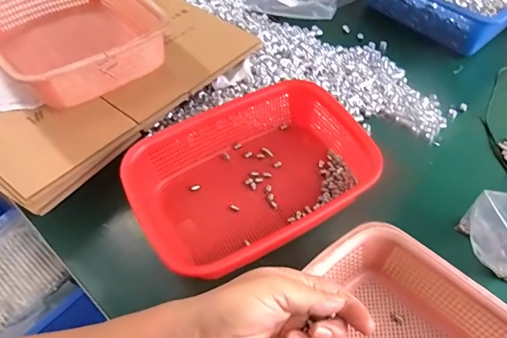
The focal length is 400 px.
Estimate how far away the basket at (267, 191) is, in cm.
52.1
